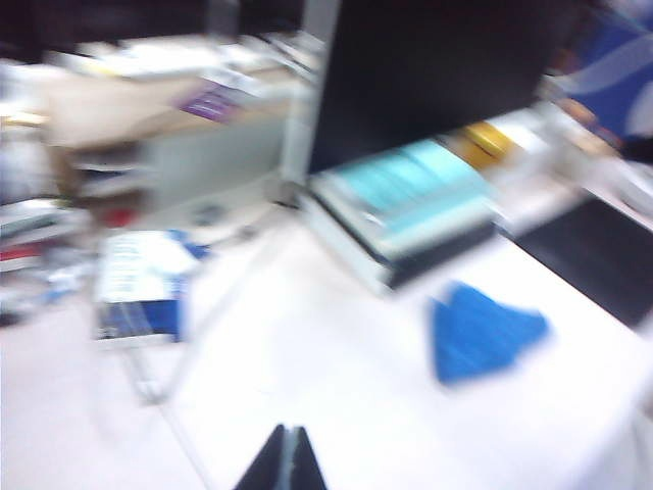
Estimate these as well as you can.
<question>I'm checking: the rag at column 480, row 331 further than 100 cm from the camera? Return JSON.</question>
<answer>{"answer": false}</answer>
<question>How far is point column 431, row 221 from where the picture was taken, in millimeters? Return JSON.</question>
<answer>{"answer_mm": 713}</answer>
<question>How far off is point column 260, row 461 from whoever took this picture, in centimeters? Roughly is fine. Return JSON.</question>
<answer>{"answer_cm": 8}</answer>
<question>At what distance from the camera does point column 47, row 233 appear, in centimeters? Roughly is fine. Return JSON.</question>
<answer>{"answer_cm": 62}</answer>
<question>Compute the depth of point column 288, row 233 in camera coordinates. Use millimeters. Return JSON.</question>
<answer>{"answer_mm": 759}</answer>
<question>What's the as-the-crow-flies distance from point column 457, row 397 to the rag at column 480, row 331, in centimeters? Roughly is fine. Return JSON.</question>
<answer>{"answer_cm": 11}</answer>
